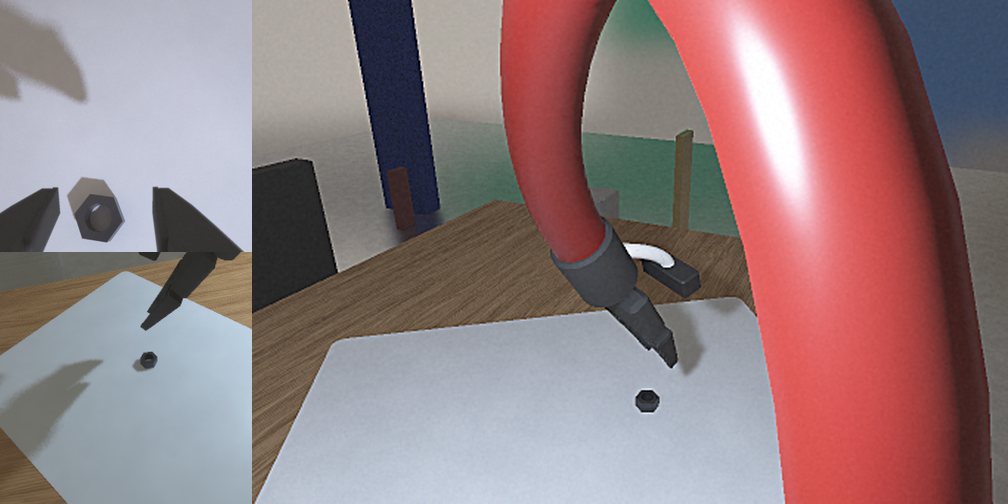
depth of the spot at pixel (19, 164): 20.0 cm
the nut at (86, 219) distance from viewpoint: 17.3 cm
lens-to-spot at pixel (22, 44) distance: 23.2 cm
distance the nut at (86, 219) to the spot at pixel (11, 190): 5.9 cm
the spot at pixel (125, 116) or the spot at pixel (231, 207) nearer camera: the spot at pixel (231, 207)
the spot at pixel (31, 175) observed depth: 19.6 cm
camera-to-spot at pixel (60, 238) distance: 18.1 cm
